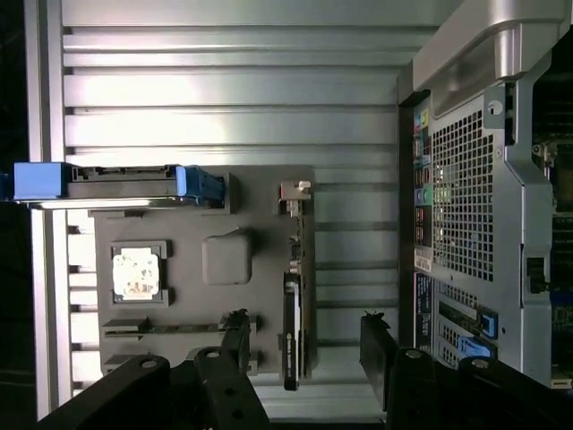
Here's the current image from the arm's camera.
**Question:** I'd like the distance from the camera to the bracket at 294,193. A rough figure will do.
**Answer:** 230 millimetres

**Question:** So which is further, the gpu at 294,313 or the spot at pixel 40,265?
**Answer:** The spot at pixel 40,265

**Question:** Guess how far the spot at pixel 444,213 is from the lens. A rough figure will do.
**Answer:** 282 millimetres

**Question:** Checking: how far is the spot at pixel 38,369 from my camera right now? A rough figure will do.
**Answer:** 360 millimetres

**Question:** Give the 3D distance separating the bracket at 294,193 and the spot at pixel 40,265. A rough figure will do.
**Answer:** 290 millimetres

